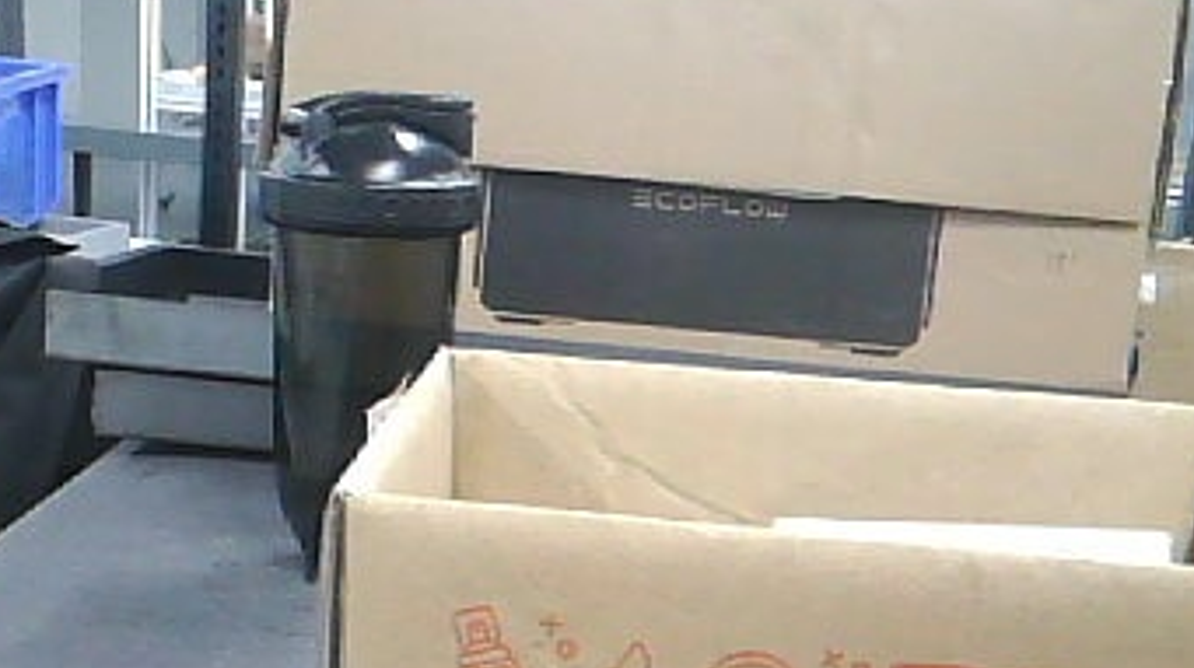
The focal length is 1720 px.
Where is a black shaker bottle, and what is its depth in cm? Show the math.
Location: (365, 187)
Edges: (275, 335), (450, 325)
Span in pixels = √((450 - 275)² + (335 - 325)²) = 175 px
Actual span ≈ 7.2 cm
Depth = focal length · actual span / span in pixels = 1720 · 7.2 / 175 = 70.8 cm
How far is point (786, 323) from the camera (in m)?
0.922
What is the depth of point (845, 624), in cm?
30.6
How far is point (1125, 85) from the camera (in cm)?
89.5
